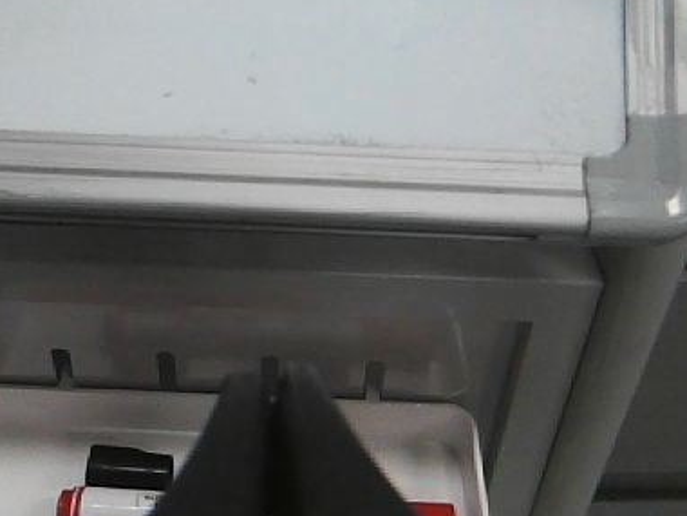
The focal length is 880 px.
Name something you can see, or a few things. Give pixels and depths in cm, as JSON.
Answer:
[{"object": "grey post", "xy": [613, 373], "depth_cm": 31.8}]

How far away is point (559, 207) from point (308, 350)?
5.27 inches

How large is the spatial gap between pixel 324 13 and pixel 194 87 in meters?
0.040

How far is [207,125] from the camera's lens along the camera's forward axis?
0.744ft

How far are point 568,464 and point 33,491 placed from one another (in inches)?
8.09

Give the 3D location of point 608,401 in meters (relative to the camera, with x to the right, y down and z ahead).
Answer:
(0.093, 0.050, 0.328)

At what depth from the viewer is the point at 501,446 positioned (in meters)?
0.361

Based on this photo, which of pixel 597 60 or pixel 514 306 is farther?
pixel 514 306

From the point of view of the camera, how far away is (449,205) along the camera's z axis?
0.226 metres

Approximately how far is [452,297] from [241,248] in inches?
2.87

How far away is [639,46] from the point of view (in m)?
0.234

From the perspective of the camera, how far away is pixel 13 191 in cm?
21.9

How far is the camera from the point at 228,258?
277mm

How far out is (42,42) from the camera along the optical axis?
22.7cm

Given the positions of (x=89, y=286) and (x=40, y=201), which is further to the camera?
(x=89, y=286)

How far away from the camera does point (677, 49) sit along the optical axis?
0.763 ft

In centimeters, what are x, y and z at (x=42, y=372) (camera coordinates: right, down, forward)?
(-11.7, 4.4, 34.0)

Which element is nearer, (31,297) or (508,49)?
(508,49)
